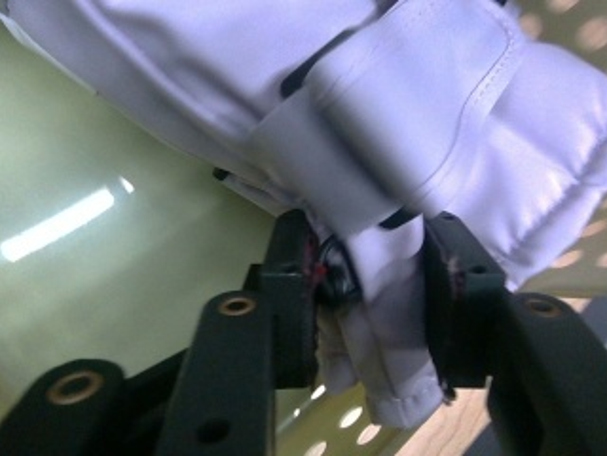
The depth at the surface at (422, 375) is 9.3 cm.
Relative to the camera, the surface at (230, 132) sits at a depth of 8.9 cm.
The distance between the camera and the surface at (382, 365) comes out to 9.3 cm.
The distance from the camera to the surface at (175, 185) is 14.6 cm.
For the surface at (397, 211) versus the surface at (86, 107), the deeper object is the surface at (86, 107).
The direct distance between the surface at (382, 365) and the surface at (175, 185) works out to 9.4 cm.
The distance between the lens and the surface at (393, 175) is 8.0 cm.
